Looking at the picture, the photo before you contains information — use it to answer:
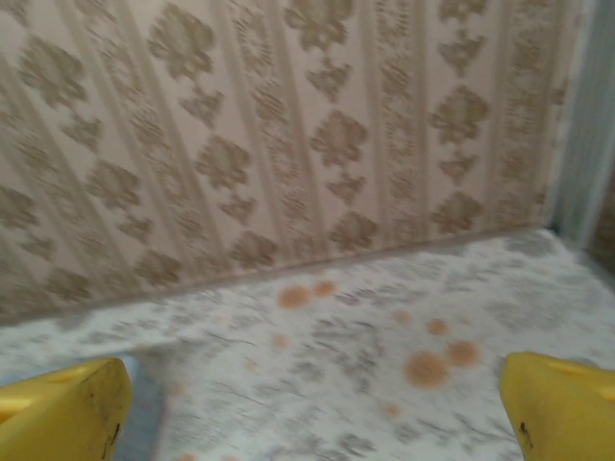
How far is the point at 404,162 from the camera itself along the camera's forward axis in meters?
0.465

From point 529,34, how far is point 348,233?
0.306m

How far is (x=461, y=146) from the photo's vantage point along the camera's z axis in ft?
1.500

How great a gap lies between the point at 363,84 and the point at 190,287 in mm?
349

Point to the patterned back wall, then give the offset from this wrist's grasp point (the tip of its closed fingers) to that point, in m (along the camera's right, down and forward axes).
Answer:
[289,144], offset (-0.026, -0.137, 0.351)

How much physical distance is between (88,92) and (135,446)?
0.357 metres

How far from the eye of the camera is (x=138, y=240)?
0.509 meters

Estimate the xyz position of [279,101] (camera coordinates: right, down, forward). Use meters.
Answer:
(-0.035, -0.143, 0.415)

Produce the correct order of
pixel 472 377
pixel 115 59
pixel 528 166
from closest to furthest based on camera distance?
pixel 472 377
pixel 115 59
pixel 528 166

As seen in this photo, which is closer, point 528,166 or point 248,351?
point 248,351

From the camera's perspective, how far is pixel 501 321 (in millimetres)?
387

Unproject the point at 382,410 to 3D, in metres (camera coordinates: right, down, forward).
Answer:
(0.065, 0.162, 0.335)

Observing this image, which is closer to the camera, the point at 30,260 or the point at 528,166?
the point at 528,166

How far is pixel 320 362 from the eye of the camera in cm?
38.7

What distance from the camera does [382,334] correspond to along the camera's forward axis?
1.317 feet

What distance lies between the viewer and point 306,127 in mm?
434

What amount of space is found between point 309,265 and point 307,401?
20.5cm

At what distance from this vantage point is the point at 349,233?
522 millimetres
